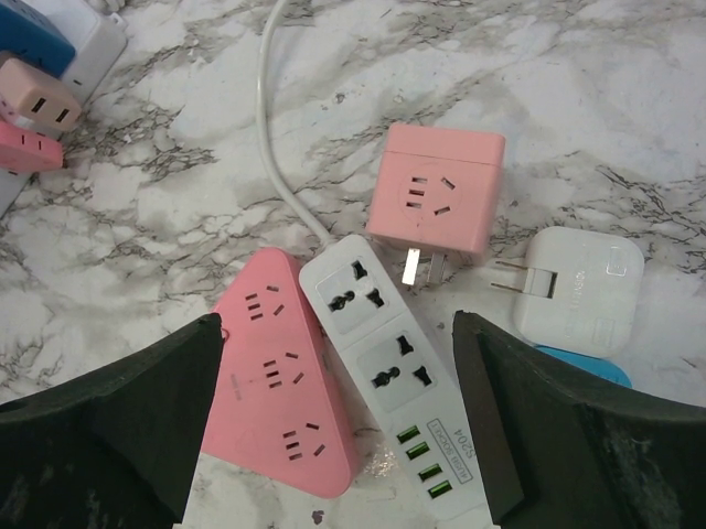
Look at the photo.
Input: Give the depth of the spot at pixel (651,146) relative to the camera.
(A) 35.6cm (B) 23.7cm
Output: B
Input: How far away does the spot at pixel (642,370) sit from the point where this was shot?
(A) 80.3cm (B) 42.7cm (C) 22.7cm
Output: C
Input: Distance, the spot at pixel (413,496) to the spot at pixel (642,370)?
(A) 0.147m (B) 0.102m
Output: A
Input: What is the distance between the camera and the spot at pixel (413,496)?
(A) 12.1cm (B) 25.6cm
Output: B
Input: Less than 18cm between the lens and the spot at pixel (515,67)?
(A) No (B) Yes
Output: A
